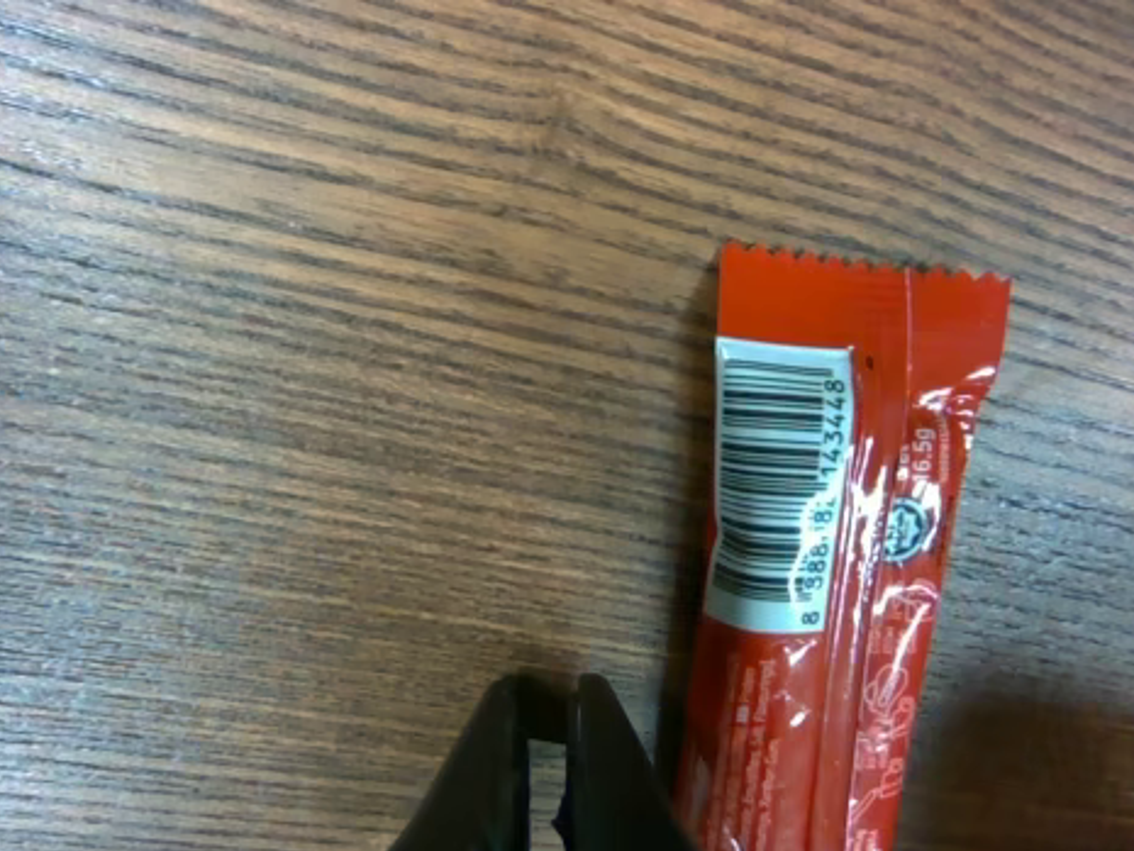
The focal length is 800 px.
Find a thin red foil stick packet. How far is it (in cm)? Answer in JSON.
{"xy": [813, 313], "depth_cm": 8.5}
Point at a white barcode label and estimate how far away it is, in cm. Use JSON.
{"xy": [786, 388], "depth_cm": 8.4}
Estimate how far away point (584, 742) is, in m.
0.075
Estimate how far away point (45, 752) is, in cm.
9.0
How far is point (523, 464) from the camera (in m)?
0.091
